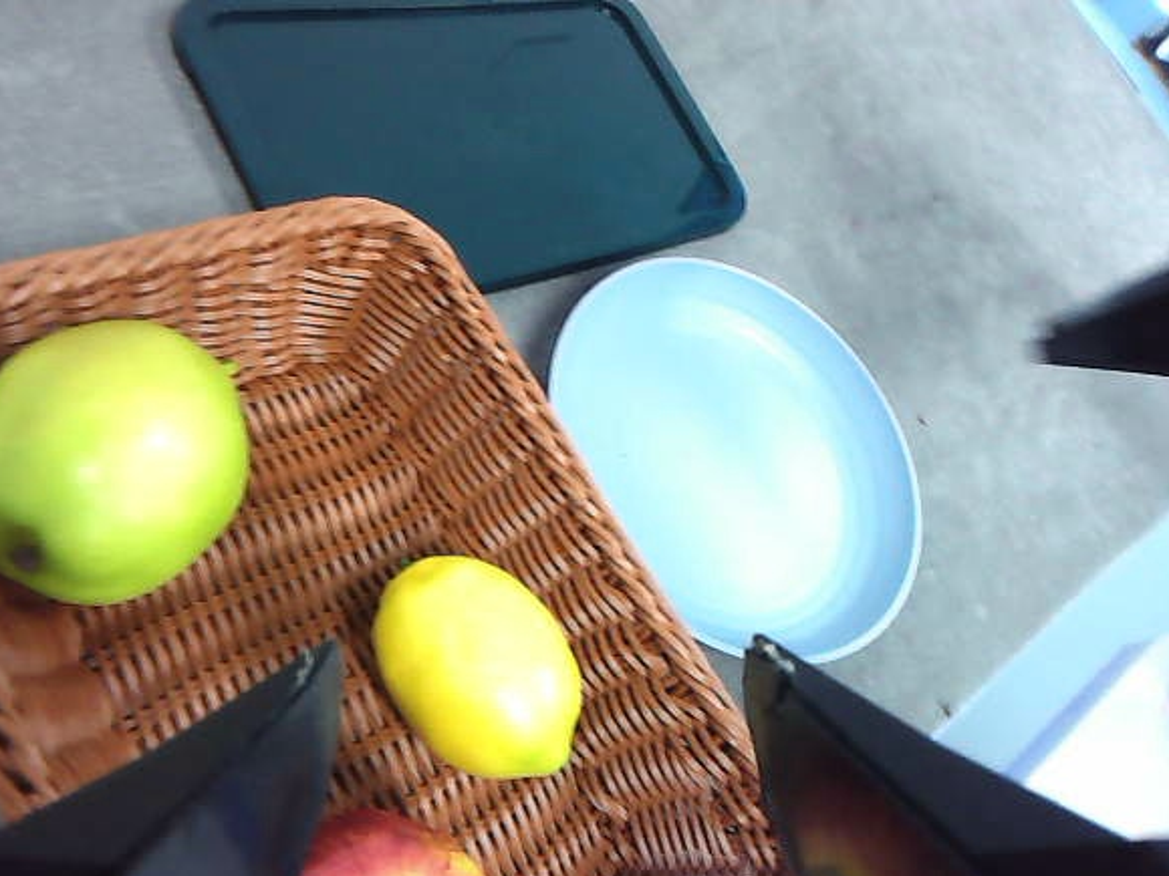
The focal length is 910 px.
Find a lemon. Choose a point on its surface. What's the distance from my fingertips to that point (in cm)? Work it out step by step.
Where the fingertips would meet: at (544, 669), depth ≈ 13.3 cm
Lemon: at (478, 665), depth ≈ 27.3 cm
Ahead = object depth - fingertip depth = 27.3 - 13.3 = 14.0 cm
Right of the fingertips ≈ -2.0 cm
Down from the fingertips ≈ 2.7 cm
Straight-line distance = √(ahead² + right² + down²) = √(14.0² + (-2.0)² + 2.7²) = 14.4 cm
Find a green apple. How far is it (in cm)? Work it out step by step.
Position in the image: (101, 452)
Opposite edges: (100, 323), (100, 603)
Apparent size = 603 - 323 = 280 px
Real size ≈ 7.8 cm
Distance = focal length × real size / apparent size = 910 × 7.8 / 280 = 25.4 cm
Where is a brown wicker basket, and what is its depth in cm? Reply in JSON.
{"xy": [406, 438], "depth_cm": 35.3}
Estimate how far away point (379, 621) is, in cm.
29.0
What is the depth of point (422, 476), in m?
0.350
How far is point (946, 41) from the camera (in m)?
0.701
